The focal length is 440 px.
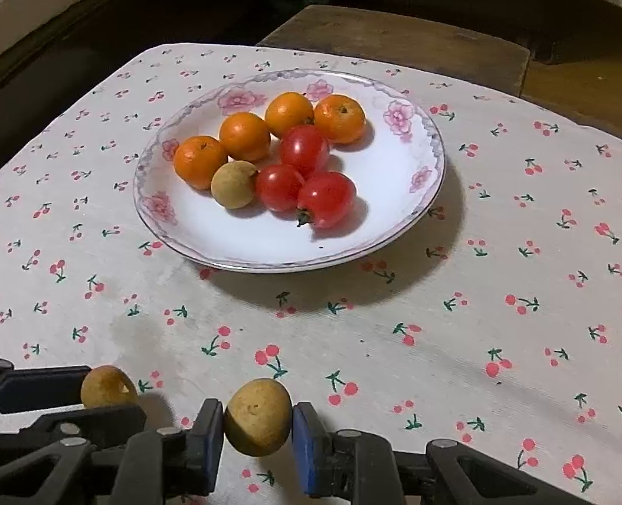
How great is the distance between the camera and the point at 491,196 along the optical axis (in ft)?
0.868

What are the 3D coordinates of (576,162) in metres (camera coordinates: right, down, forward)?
(0.196, -0.071, 0.276)

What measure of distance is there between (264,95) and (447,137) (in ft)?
0.448

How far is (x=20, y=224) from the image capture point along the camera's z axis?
0.951 feet

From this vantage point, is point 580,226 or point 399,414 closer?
point 399,414

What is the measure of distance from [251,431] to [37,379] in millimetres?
101

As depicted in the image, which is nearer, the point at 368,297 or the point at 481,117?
the point at 368,297

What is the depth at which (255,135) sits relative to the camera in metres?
0.274

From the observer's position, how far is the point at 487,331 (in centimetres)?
20.9

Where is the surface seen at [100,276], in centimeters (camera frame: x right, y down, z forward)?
(-13.1, 1.3, 25.2)

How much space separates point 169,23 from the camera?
55.8cm

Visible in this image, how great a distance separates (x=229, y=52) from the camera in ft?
1.349

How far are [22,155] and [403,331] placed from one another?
37.2 cm

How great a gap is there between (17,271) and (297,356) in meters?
0.212

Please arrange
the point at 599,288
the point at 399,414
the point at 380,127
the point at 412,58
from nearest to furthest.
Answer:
the point at 399,414
the point at 599,288
the point at 380,127
the point at 412,58

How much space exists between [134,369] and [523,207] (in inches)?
9.88

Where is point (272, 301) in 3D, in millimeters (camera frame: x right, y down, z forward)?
(-20, 26, 232)

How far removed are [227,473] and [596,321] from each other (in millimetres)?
209

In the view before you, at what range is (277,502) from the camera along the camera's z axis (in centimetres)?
16.9

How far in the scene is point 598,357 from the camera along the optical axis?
0.630ft

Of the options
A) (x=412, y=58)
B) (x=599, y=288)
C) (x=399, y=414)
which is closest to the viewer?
(x=399, y=414)

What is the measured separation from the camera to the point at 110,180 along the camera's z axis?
30.7 cm

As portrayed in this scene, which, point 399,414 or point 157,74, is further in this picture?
point 157,74
